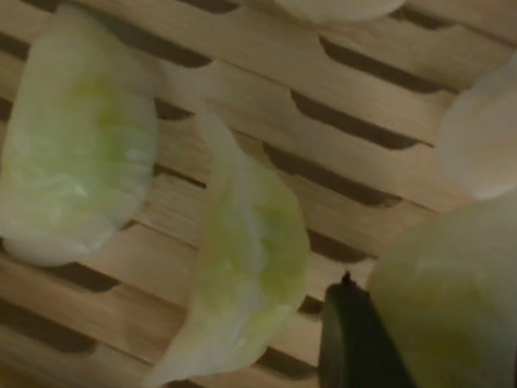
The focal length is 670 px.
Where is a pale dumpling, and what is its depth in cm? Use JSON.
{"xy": [80, 146], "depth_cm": 13.2}
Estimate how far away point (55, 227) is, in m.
0.135
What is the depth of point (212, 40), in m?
0.149
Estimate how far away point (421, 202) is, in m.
0.148
